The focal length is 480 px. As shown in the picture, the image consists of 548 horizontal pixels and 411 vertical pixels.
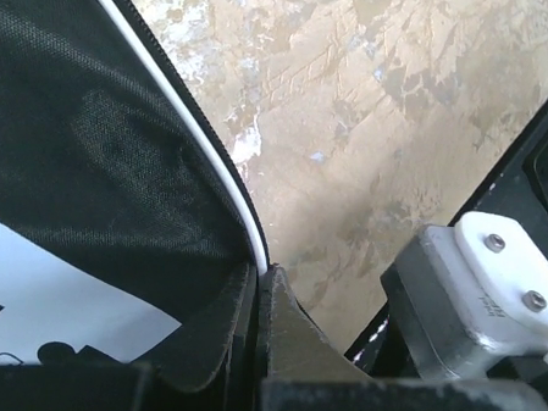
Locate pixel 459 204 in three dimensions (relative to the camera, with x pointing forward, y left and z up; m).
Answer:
(0.352, -0.139, 0.001)

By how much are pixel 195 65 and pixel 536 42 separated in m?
0.336

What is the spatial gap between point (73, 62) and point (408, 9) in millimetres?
246

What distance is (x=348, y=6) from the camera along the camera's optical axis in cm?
29.2

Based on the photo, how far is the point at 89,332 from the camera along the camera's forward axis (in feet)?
0.590

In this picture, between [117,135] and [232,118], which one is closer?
[117,135]

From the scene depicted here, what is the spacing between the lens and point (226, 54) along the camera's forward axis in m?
0.246

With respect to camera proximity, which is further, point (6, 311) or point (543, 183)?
point (543, 183)

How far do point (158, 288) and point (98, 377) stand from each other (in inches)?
5.64

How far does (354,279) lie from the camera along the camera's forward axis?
0.968 ft

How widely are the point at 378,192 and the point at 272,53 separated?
0.112 meters

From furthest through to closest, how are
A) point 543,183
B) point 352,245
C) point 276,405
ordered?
1. point 543,183
2. point 352,245
3. point 276,405

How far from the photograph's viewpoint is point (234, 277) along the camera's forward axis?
12.7cm

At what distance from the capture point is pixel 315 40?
27.8cm

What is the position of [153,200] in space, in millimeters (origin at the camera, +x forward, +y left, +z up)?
(165, 41, 2)

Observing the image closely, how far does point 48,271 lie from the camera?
0.558ft

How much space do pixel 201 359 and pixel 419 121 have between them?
287 mm

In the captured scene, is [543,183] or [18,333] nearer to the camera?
[18,333]

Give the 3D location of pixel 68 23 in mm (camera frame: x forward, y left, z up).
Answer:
(151, 65, 58)

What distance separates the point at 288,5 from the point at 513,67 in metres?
0.233

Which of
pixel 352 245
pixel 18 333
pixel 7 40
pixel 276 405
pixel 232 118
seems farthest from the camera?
pixel 352 245

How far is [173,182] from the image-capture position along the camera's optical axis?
159 millimetres

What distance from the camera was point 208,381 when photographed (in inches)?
2.51
